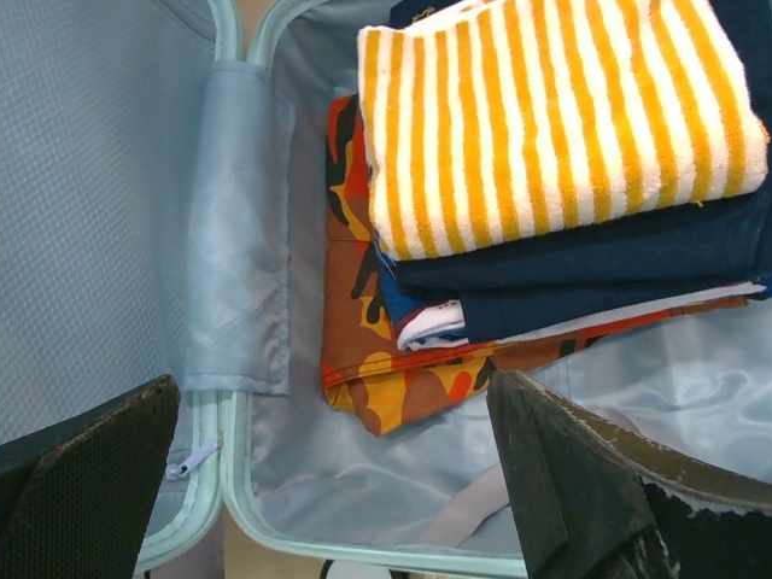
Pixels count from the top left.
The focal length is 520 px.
If you cut the picture in two and binned the half without the part of the navy cloth at pixel x=526, y=284, which half, right or left, did you bin?
Answer:
left
After turning this image 90 degrees to the left, is the yellow-striped towel at pixel x=559, y=115 in the bottom or top half?
Answer:
top
Was the camera aimed too far left to have the yellow-striped towel at pixel x=559, y=115 centred?
Answer:
yes
